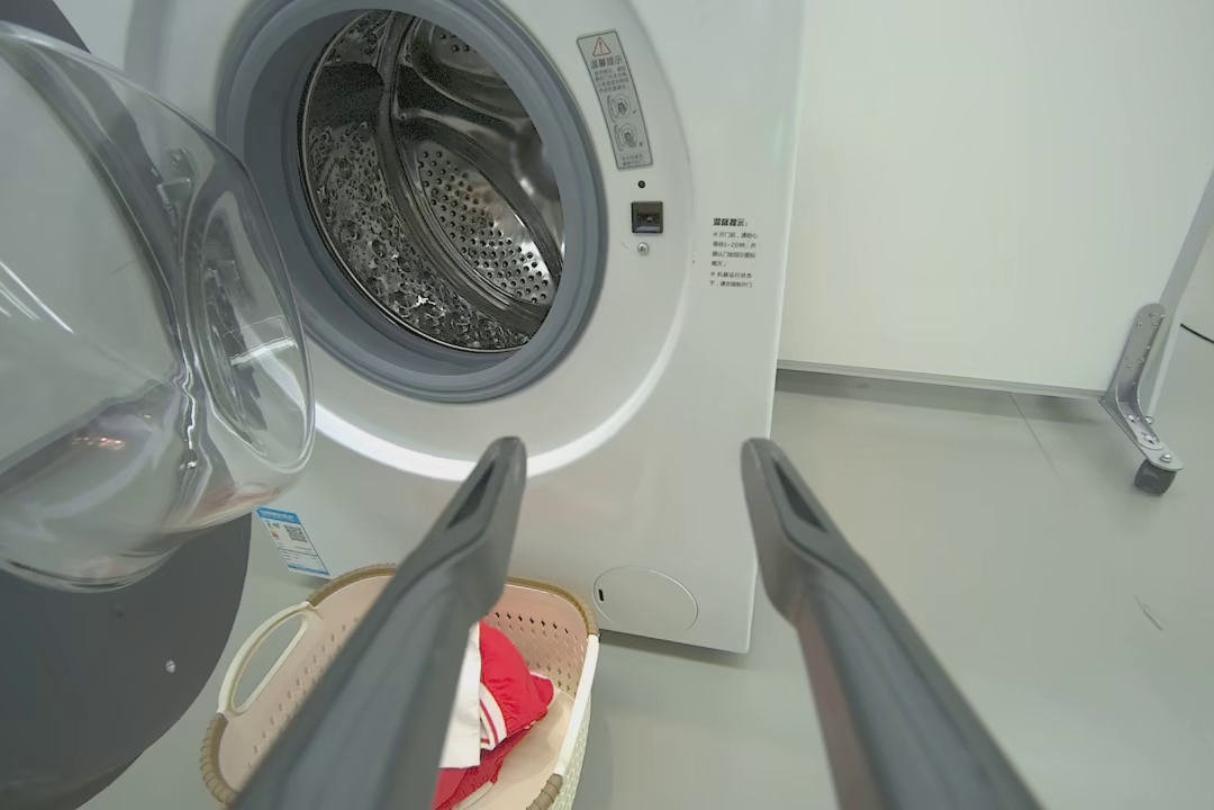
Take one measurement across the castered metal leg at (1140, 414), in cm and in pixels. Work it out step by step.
True span ≈ 24.5 cm
Edge pixels: (1132, 327), (1148, 492)
Span in the image = √((1148 − 1132)² + (492 − 327)²) = 166 px
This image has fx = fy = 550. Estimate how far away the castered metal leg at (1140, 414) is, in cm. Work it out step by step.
Distance from the camera = focal length × true span ÷ span in the image = 550 × 24.5 ÷ 166 = 81.2 cm
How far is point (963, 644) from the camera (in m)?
0.584
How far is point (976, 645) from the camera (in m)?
0.581
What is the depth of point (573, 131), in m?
0.345
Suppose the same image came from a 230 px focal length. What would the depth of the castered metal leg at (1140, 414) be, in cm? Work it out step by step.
Distance from the camera = focal length × true span ÷ span in the image = 230 × 24.5 ÷ 166 = 33.9 cm
